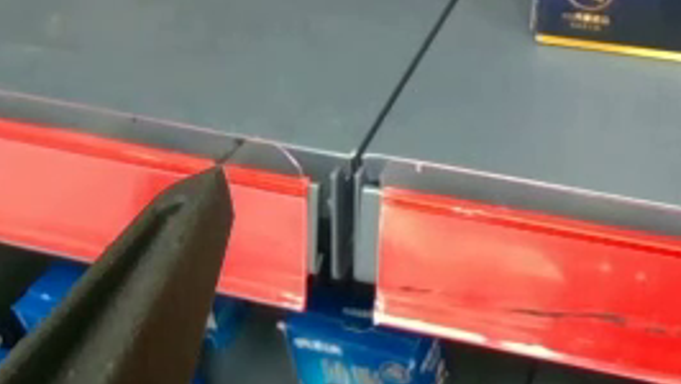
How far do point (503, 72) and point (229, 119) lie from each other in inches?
3.58

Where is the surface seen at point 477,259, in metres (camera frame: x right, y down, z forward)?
(0.040, 0.020, 0.243)

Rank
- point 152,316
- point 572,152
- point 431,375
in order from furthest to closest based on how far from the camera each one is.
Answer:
point 431,375
point 572,152
point 152,316

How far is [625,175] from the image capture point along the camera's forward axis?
23.6 cm

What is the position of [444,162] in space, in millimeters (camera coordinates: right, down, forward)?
(31, -9, 248)

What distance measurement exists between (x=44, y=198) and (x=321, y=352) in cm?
31.4

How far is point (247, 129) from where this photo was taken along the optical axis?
27.2 centimetres

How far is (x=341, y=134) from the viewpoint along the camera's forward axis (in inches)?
10.43

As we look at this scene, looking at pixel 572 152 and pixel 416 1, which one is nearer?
pixel 572 152

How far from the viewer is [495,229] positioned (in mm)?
236

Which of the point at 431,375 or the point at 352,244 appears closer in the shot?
the point at 352,244

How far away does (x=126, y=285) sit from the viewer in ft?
0.337

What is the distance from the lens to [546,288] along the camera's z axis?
0.237 metres

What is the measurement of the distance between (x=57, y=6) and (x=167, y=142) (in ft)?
0.319

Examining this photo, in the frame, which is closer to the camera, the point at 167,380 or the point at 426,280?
the point at 167,380

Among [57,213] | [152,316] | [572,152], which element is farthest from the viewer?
[57,213]

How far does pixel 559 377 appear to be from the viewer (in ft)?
2.159

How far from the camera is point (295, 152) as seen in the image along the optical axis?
263 mm

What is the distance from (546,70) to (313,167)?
8.7 cm

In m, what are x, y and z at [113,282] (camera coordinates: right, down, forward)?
(-0.025, 0.011, 0.103)

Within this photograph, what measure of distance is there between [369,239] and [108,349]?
0.546ft

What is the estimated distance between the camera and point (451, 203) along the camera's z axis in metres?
0.243

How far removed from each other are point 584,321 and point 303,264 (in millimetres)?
89
